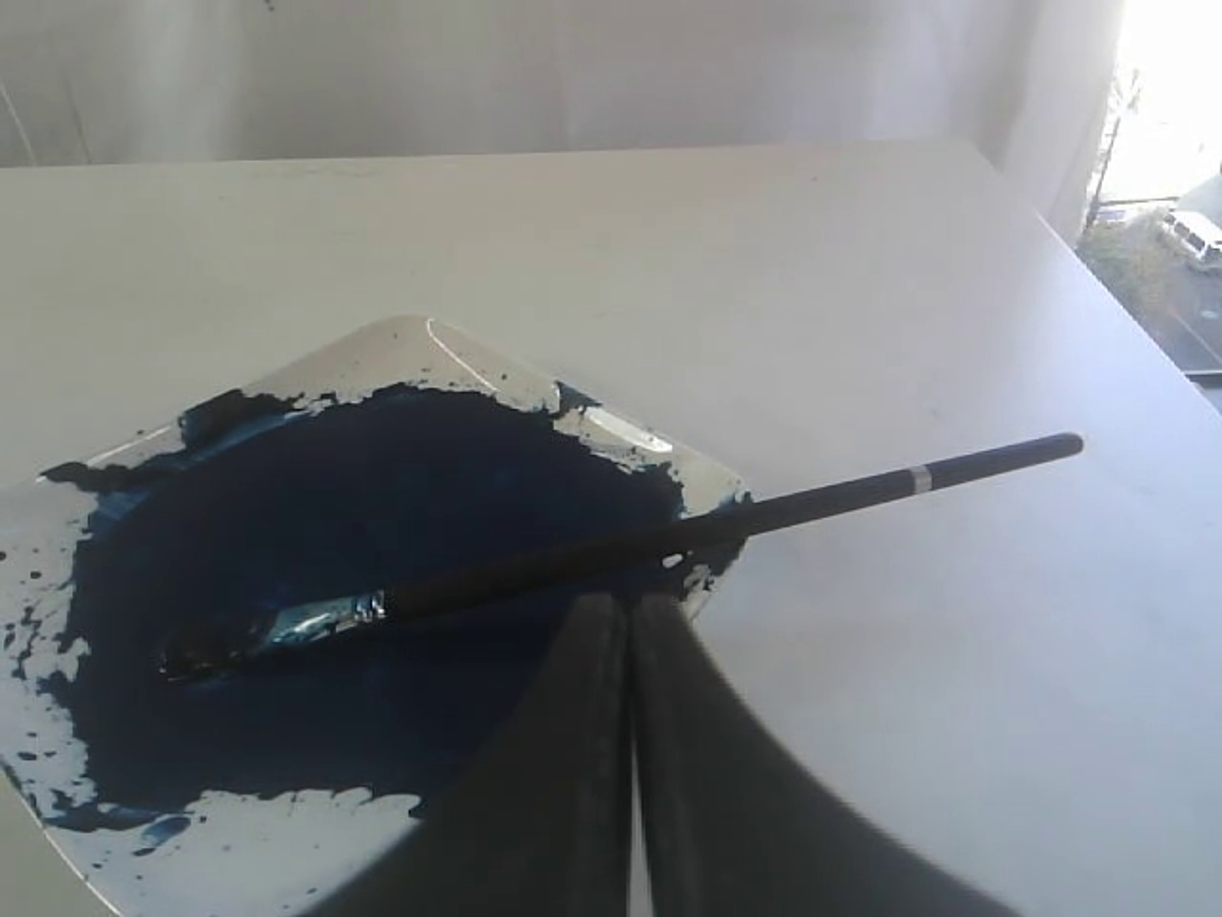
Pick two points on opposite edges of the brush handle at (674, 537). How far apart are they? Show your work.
Real size: about 24.0 cm
Opposite edges: (385, 607), (1082, 441)
Size in the image = sqrt((1082 - 385)^2 + (607 - 441)^2) = 716 px
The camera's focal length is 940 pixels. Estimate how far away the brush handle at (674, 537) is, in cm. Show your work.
Distance from the camera = focal length * real size / size in the image = 940 * 24.0 / 716 = 31.5 cm
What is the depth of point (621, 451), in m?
0.386
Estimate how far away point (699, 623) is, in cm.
32.7
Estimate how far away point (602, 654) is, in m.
0.103
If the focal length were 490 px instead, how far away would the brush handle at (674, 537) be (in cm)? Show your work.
Distance from the camera = focal length * real size / size in the image = 490 * 24.0 / 716 = 16.4 cm
